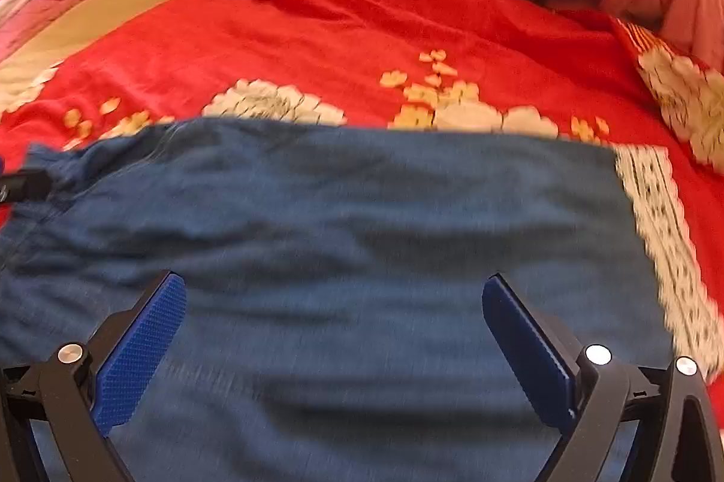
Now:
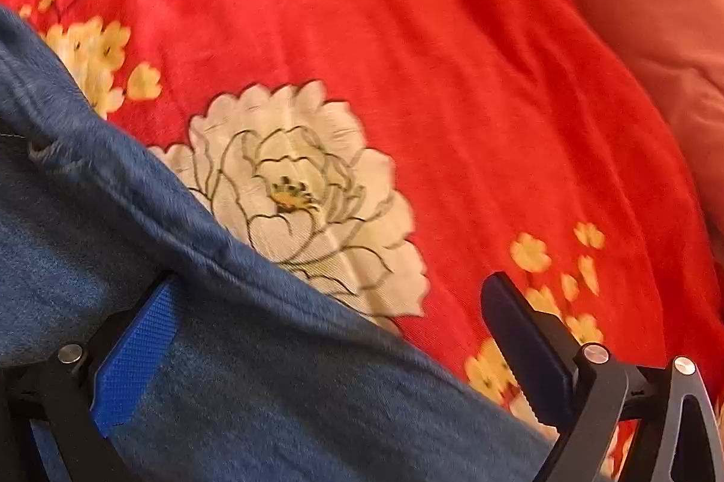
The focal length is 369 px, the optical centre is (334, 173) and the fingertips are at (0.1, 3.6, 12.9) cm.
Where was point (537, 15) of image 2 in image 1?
out of view
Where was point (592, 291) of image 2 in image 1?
[451, 73]
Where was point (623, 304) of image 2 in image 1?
[484, 68]
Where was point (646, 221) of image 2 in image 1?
[468, 25]
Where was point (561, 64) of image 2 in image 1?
out of view
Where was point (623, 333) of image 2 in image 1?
[497, 80]
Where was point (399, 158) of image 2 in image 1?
[296, 83]
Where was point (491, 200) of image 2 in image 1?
[353, 73]
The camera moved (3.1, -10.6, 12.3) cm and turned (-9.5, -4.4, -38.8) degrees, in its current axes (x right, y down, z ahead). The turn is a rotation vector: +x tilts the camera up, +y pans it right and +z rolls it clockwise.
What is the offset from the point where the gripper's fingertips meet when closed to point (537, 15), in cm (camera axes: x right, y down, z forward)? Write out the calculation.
In image 1: out of view, so can't triangulate
Estimated depth ~ 21.7 cm
Right of the camera ~ 14.6 cm
Down from the camera ~ -11.4 cm
Offset = (right, down, depth) - fingertips = (14.6, -11.4, 21.7) - (0.1, 3.6, 12.9) = (14.5, -15.0, 8.8) cm
Is that point where the fingertips would close? no
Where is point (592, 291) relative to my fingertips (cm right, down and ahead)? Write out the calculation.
In image 1: (451, 73)
Lens distortion: too large to triangulate
Estimated depth ~ 15.6 cm
Right of the camera ~ 14.0 cm
Down from the camera ~ 6.4 cm
Offset = (right, down, depth) - fingertips = (14.0, 6.4, 15.6) - (0.1, 3.6, 12.9) = (13.9, 2.8, 2.7) cm
Is that point where the fingertips would close? no
